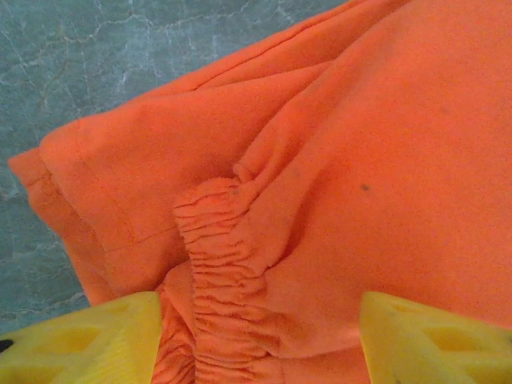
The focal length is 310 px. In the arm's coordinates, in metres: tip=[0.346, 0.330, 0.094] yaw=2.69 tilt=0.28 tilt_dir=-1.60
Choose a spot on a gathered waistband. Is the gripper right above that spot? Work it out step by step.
Gathered waistband: pixel (228, 264)
Where the gripper would land: (269, 261)
Gap right in the picture ≈ -0.017 m
Gap up in the picture ≈ -0.002 m
Picture right, in the arm's axes = (cos(yaw), sin(yaw)) = (cos(2.69), sin(2.69)) = (-0.900, 0.436)
Picture up, in the arm's axes = (-sin(yaw), cos(yaw)) = (-0.436, -0.900)
Move = gap right × picture right + gap up × picture up = -0.017 × (-0.900, 0.436) + (-0.002) × (-0.436, -0.900) = (0.016, -0.006) m
Goal = tip + move = (0.346, 0.330) + (0.016, -0.006) = (0.362, 0.324) m
Distance to move = √(0.016² + (-0.006)²) = 0.017 m
Lined up (within 0.02 m)? 0.017 < 0.02, so yes
